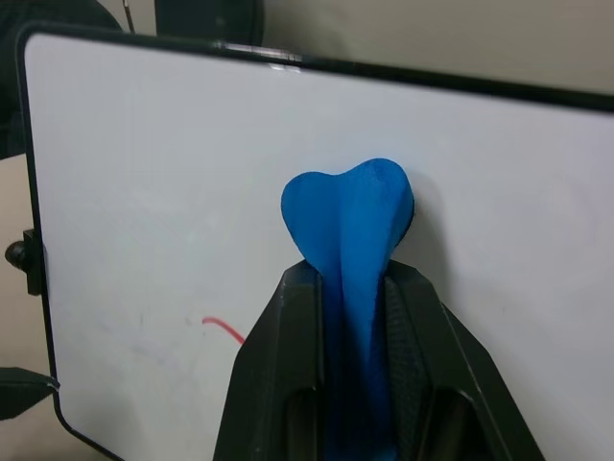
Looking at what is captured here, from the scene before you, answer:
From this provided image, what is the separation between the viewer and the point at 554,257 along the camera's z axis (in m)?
0.089

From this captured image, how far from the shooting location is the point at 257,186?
11.8cm

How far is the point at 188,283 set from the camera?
138mm

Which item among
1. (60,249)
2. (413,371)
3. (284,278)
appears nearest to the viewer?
(413,371)

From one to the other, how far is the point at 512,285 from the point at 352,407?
51 mm

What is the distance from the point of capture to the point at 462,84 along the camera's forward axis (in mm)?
90

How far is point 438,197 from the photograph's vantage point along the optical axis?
0.099 metres

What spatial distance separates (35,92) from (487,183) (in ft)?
0.545

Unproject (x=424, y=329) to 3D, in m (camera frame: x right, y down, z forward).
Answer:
(0.022, 0.018, 0.066)

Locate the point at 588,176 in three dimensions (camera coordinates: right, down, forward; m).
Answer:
(0.064, -0.012, 0.083)

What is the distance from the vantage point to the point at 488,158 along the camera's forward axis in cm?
9.1

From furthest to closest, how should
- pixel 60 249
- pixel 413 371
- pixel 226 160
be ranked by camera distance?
pixel 60 249 > pixel 226 160 > pixel 413 371

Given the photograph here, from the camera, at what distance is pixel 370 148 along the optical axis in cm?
10.4

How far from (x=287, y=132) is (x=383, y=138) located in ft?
0.092

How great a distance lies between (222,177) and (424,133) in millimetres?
63

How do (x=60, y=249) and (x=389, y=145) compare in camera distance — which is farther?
(x=60, y=249)

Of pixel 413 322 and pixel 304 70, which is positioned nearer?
pixel 413 322

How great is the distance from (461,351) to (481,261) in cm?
3.9

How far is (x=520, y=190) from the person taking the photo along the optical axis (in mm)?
90

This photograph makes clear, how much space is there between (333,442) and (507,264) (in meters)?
0.059

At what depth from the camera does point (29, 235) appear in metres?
0.171

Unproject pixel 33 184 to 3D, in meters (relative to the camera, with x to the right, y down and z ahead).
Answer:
(-0.118, -0.020, 0.164)

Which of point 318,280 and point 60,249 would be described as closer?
point 318,280
